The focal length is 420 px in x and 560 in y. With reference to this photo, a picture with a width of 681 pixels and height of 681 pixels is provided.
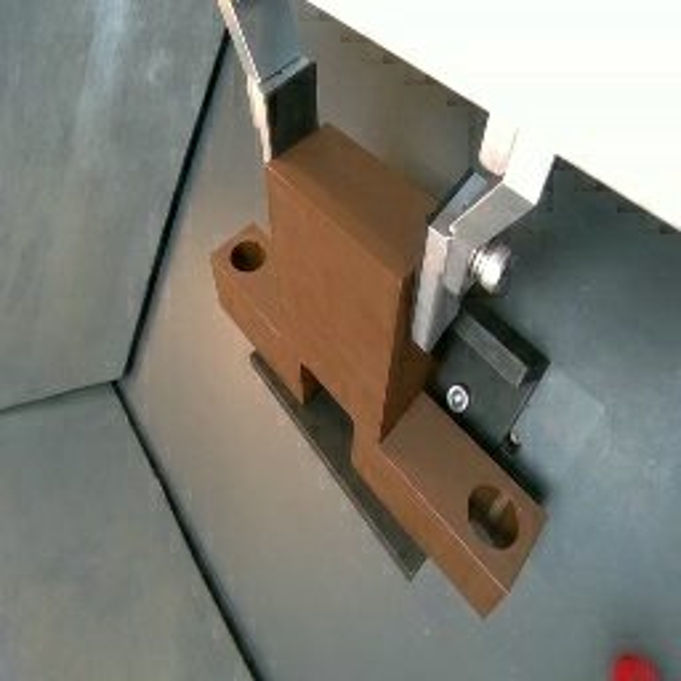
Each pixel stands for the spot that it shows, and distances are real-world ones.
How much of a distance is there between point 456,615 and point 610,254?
5.61 inches

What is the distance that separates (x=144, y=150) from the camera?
312 mm

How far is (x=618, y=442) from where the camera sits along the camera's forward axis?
164mm

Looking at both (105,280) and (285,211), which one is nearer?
(285,211)

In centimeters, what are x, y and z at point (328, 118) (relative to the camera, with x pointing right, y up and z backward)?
(-0.3, 9.9, -24.7)

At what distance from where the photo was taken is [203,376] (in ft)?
1.031

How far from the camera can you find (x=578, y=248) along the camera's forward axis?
0.173m

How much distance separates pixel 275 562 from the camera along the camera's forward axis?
0.892 ft

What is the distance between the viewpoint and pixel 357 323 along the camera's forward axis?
14.3 centimetres

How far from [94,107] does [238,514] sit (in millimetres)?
247

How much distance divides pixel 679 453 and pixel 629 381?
25 mm

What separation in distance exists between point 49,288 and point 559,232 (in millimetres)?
376

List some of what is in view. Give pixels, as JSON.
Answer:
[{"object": "dark fixture", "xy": [496, 379]}]

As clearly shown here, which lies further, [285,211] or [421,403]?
[421,403]

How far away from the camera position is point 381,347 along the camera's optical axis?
13.8 centimetres

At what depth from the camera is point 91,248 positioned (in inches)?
13.20

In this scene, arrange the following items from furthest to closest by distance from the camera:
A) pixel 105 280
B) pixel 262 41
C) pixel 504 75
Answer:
1. pixel 105 280
2. pixel 262 41
3. pixel 504 75

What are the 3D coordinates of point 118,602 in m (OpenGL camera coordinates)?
(-0.156, -0.143, -0.299)
